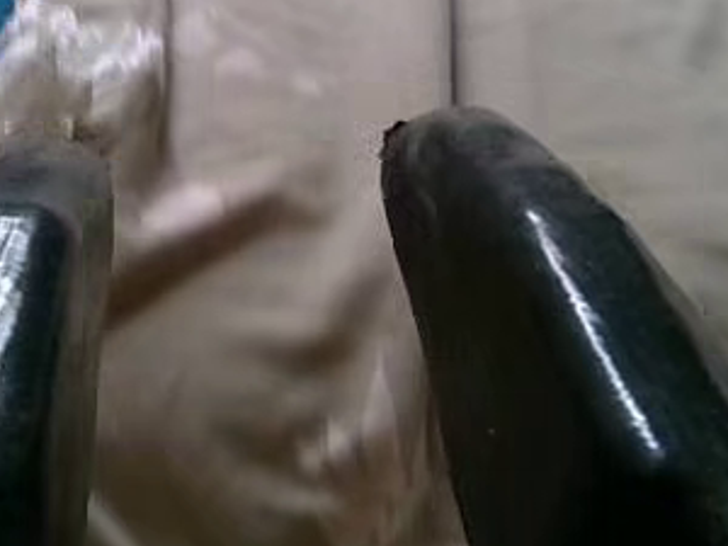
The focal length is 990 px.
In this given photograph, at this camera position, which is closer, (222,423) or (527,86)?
(222,423)

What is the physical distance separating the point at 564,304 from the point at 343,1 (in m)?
0.30

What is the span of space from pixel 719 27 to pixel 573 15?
0.183 ft

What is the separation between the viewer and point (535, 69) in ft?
1.14

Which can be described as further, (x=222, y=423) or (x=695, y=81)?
(x=695, y=81)

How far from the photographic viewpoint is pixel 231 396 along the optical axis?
0.27 metres

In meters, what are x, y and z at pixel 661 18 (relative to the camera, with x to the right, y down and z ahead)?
(0.110, -0.096, 0.375)

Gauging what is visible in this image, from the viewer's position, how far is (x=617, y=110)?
34.2cm

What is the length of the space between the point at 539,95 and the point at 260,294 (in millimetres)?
128

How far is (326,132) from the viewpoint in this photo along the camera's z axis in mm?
311

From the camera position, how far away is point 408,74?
0.33 meters

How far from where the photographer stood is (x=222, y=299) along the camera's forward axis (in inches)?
10.80

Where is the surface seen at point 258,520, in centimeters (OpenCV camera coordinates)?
(-2.9, 6.6, 26.4)

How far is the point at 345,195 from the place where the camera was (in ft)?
0.98

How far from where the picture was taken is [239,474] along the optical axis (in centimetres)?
26.3

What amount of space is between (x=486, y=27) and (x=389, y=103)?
0.190 feet

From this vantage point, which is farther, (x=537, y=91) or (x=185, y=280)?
(x=537, y=91)
